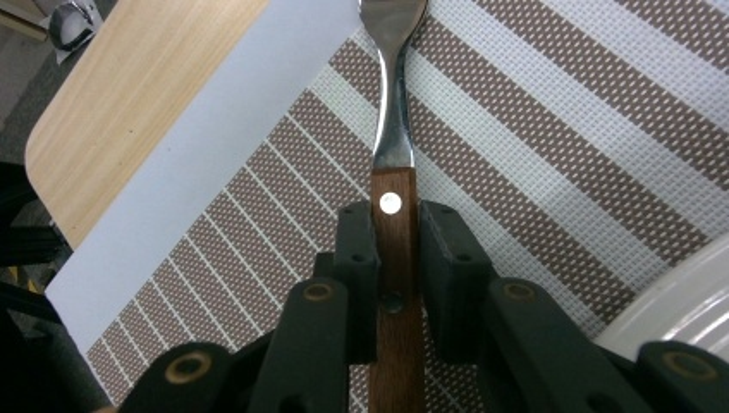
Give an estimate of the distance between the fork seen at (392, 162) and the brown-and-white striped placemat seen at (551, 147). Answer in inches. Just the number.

1.9

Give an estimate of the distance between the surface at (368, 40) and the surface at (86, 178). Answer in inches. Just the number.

6.8

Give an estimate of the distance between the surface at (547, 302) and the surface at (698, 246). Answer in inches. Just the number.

2.5

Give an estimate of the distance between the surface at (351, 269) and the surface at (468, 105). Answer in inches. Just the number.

2.8

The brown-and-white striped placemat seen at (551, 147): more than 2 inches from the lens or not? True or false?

True.

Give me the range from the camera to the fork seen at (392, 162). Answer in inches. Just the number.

4.1

